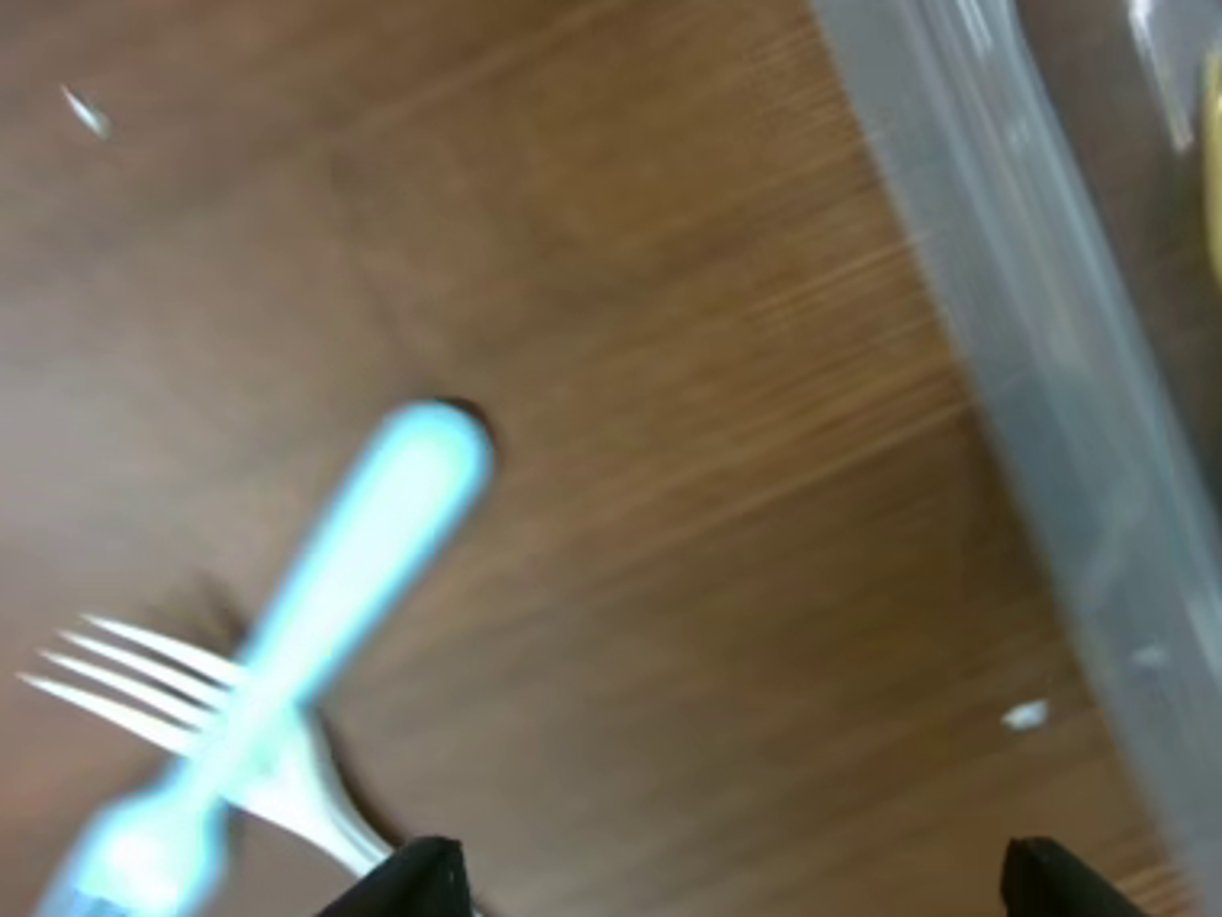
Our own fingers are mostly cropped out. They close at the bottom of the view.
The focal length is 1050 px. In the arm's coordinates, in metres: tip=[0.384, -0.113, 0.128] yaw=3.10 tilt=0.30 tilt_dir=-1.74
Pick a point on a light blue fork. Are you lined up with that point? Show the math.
Light blue fork: at (139, 873)
Going straight down, the gripper lands at: (715, 565)
Offset right in the picture ≈ -0.132 m
Offset up in the picture ≈ -0.072 m
Picture right, in the arm's axes = (cos(yaw), sin(yaw)) = (cos(3.10), sin(3.10)) = (-0.999, 0.042)
Picture up, in the arm's axes = (-sin(yaw), cos(yaw)) = (-0.042, -0.999)
Move = offset right × picture right + offset up × picture up = -0.132 × (-0.999, 0.042) + (-0.072) × (-0.042, -0.999) = (0.135, 0.066) m
Target = tip + move = (0.384, -0.113) + (0.135, 0.066) = (0.519, -0.047) m
Distance to move = √(0.135² + 0.066²) = 0.150 m
Lined up (within 0.02 m)? 0.150 ≥ 0.02, so no
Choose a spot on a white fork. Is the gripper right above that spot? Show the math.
White fork: at (181, 680)
Going straight down, the gripper lands at: (715, 565)
Offset right in the picture ≈ -0.118 m
Offset up in the picture ≈ -0.025 m
Picture right, in the arm's axes = (cos(yaw), sin(yaw)) = (cos(3.10), sin(3.10)) = (-0.999, 0.042)
Picture up, in the arm's axes = (-sin(yaw), cos(yaw)) = (-0.042, -0.999)
Move = offset right × picture right + offset up × picture up = -0.118 × (-0.999, 0.042) + (-0.025) × (-0.042, -0.999) = (0.119, 0.020) m
Target = tip + move = (0.384, -0.113) + (0.119, 0.020) = (0.503, -0.093) m
Distance to move = √(0.119² + 0.020²) = 0.121 m
Lined up (within 0.02 m)? 0.121 ≥ 0.02, so no
